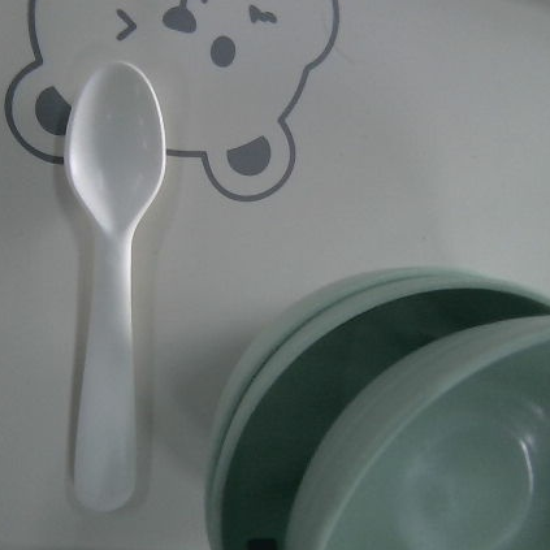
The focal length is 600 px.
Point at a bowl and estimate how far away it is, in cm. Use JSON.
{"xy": [418, 490], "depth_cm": 18.8}
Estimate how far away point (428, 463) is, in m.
0.188
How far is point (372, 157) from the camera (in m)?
0.233
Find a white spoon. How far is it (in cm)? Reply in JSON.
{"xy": [115, 155], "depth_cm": 20.5}
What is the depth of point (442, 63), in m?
0.234
